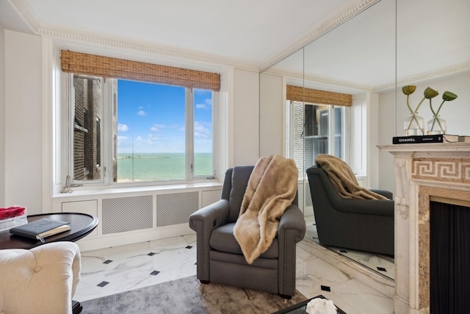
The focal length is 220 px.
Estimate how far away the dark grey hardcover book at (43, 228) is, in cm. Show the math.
Endpoints: (9, 230), (70, 227)
Real size ~ 38.4 cm
Size in pixels = sqrt((70 - 9)**2 + (230 - 227)**2) = 61 px
Depth = focal length * real size / size in pixels = 220 * 38.4 / 61 = 138.5 cm
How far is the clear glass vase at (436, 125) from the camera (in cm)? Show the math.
Endpoints: (427, 125), (446, 125)
Real size ~ 12.6 cm
Size in pixels = 446 - 427 = 19 px
Depth = focal length * real size / size in pixels = 220 * 12.6 / 19 = 145.9 cm
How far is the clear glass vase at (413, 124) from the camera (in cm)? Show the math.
Endpoints: (415, 114), (415, 135)
Real size ~ 14.7 cm
Size in pixels = 135 - 114 = 21 px
Depth = focal length * real size / size in pixels = 220 * 14.7 / 21 = 154.0 cm
